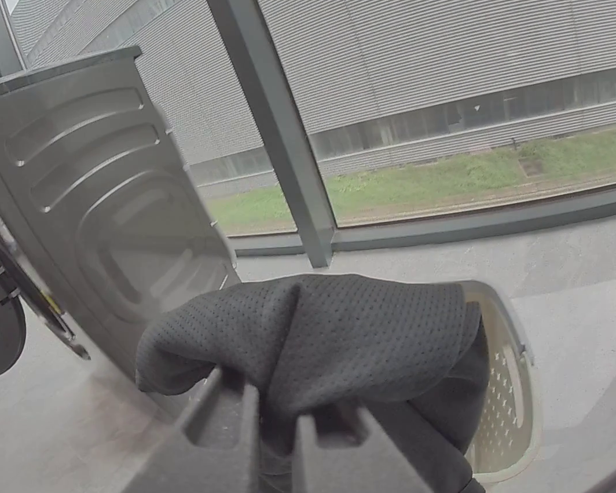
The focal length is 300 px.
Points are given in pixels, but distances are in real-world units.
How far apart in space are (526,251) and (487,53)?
57.0 centimetres

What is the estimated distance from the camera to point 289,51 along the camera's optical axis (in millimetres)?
776

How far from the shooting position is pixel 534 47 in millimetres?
597

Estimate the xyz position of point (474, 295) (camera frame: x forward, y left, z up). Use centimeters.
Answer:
(39.1, -22.3, -7.2)

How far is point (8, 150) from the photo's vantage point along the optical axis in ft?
0.97

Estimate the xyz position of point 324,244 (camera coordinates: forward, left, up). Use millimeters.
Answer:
(1049, -57, 7)

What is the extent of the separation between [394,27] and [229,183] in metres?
0.81

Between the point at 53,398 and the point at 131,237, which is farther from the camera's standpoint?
the point at 53,398

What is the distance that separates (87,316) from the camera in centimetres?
43.5

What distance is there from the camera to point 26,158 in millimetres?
325

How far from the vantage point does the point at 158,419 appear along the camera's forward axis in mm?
737

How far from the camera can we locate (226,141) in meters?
1.02

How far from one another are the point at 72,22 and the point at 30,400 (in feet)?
5.26

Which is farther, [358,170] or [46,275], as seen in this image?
[358,170]

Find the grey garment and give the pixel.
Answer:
[325,331]

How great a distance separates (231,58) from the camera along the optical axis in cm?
67.9

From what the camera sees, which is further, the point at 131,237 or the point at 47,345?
the point at 47,345

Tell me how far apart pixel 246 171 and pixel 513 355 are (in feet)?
3.24
